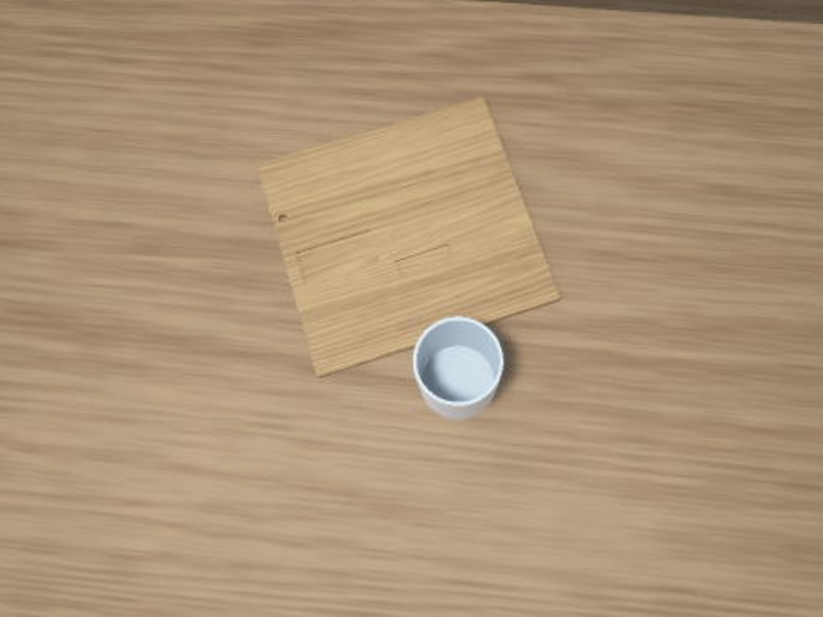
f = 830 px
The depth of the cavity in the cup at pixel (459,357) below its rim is 0.076 meters.
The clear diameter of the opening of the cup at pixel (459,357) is 0.058 meters.
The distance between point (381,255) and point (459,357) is 0.105 meters.
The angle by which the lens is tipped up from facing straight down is 16°.
